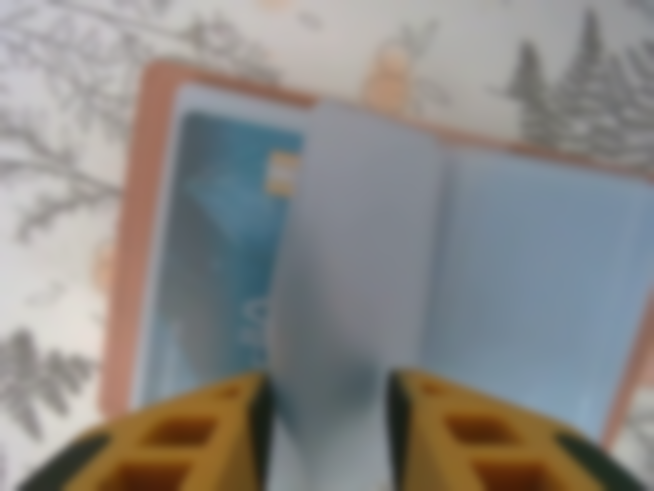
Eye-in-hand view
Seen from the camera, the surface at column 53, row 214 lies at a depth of 11.5cm.
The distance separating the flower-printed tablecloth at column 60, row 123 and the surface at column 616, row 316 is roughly 17.4cm.
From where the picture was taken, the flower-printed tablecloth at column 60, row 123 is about 11.1cm away.
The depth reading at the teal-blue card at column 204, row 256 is 10.9cm.
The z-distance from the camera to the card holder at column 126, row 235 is 11.5cm.
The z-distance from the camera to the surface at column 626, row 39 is 11.2cm.
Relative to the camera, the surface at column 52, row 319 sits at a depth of 11.9cm.
